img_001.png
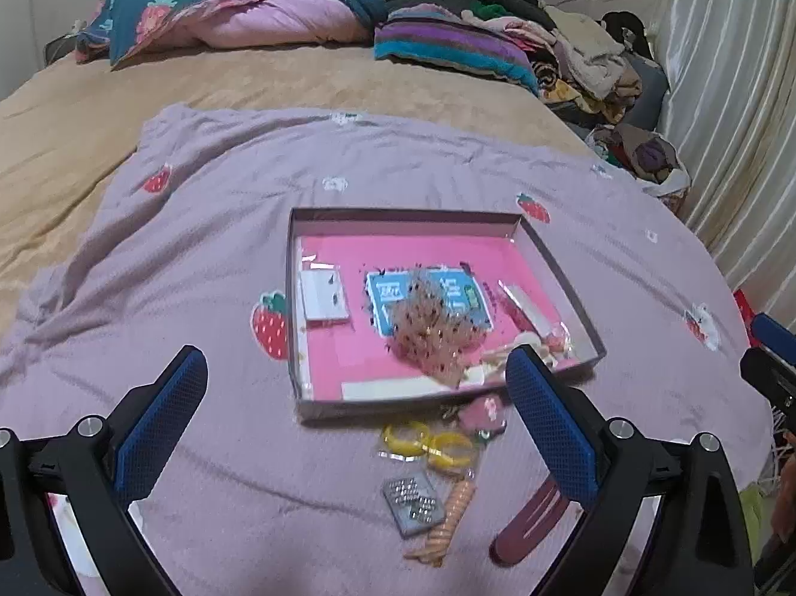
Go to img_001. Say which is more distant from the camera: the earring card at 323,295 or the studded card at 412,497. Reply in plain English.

From the camera's viewpoint, the farther of the earring card at 323,295 and the studded card at 412,497 is the earring card.

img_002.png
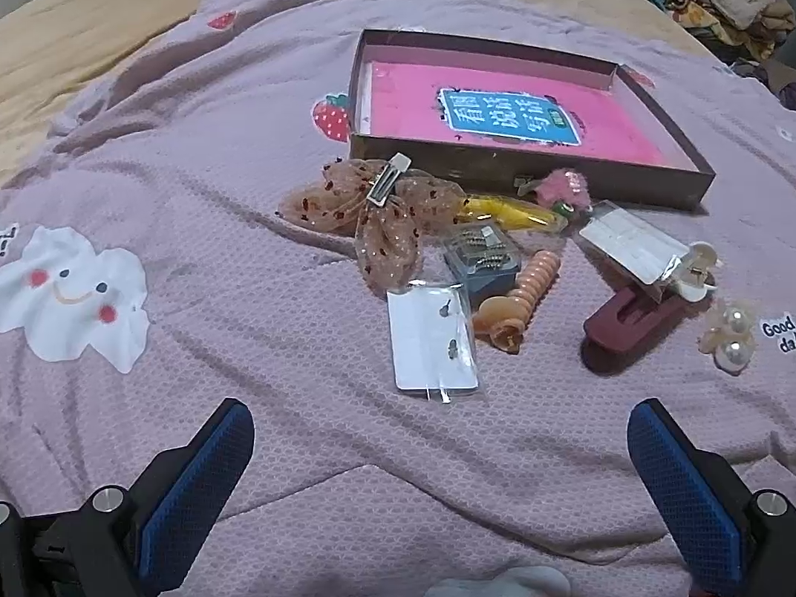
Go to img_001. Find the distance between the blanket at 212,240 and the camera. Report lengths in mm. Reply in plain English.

The distance from the camera to the blanket at 212,240 comes out to 388 millimeters.

